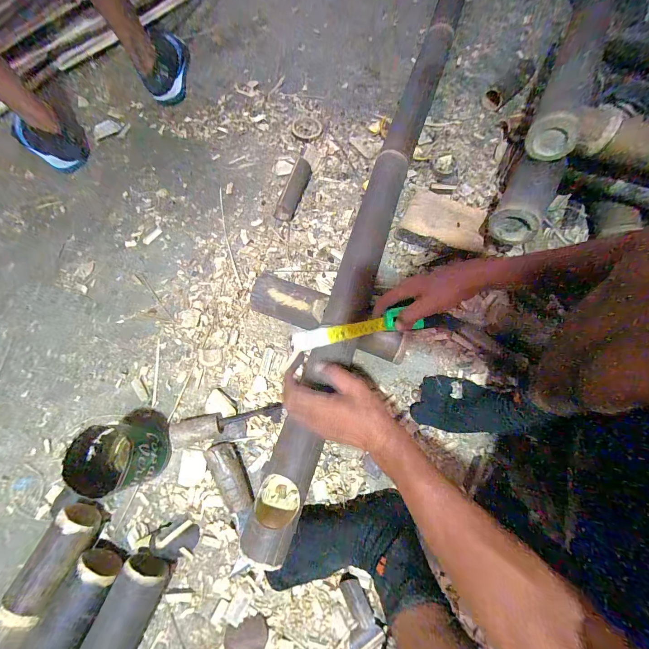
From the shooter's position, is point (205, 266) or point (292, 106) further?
point (292, 106)

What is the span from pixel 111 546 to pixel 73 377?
30.3cm

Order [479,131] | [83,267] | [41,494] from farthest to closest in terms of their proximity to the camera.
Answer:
[479,131] → [83,267] → [41,494]

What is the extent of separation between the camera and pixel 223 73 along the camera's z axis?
77.8 centimetres

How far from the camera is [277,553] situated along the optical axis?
0.41m

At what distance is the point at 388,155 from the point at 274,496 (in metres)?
0.66

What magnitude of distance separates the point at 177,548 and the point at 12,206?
80.3 cm

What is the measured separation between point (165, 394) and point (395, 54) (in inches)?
41.53

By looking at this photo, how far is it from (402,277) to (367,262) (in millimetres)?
79

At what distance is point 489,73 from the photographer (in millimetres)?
723

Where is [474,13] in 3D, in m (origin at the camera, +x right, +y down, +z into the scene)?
(0.361, -0.751, 0.752)

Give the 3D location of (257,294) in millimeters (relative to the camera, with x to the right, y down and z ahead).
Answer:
(-126, -55, 568)

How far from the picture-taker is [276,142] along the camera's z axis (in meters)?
0.74

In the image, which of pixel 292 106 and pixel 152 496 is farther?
pixel 292 106

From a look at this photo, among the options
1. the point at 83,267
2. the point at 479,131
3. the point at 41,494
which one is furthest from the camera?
the point at 479,131

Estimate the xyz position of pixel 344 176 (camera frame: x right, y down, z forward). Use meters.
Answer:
(0.045, -0.345, 0.716)

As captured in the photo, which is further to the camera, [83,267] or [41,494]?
[83,267]

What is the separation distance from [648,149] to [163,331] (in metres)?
0.90

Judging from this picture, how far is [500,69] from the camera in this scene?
71.5 centimetres

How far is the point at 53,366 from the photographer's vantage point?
0.58 metres

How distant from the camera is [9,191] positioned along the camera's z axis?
683 millimetres

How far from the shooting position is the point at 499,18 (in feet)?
2.52

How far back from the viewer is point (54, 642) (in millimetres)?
418
